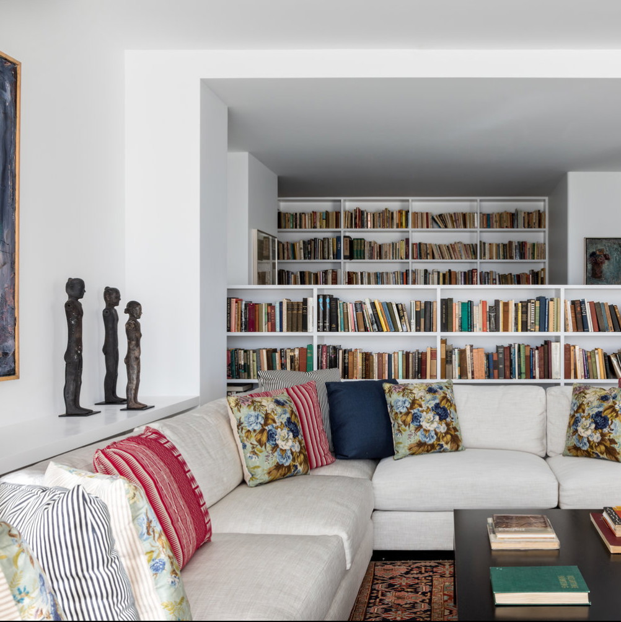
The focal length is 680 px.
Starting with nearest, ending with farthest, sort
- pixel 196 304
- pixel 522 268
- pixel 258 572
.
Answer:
pixel 258 572 → pixel 196 304 → pixel 522 268

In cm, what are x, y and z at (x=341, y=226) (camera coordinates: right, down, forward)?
(36, -99, 788)

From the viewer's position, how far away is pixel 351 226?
7.93m

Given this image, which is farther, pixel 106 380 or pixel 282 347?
pixel 282 347

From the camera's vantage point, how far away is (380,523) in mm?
3207

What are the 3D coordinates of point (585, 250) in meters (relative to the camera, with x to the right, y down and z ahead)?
(2.75, -0.61, 6.77)

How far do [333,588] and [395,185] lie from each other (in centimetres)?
575

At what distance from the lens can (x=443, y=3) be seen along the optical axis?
133 inches

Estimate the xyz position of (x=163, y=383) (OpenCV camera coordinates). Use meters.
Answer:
(-0.87, 0.43, 4.00)

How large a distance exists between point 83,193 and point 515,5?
2.39 m

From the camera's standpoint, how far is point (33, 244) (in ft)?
9.65

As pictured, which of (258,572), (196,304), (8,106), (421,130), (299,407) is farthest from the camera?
(421,130)

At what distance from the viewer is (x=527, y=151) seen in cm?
586

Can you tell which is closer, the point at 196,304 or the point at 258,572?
the point at 258,572

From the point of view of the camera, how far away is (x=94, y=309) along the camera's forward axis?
11.6ft

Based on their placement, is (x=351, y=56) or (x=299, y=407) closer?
(x=299, y=407)

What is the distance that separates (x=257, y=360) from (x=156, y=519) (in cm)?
361

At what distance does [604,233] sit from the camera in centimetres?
680

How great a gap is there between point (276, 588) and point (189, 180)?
271 centimetres

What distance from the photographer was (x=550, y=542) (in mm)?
2221

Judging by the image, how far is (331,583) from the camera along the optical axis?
6.90 ft

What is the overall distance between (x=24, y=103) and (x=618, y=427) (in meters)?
3.16

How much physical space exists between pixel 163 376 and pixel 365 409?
1223mm
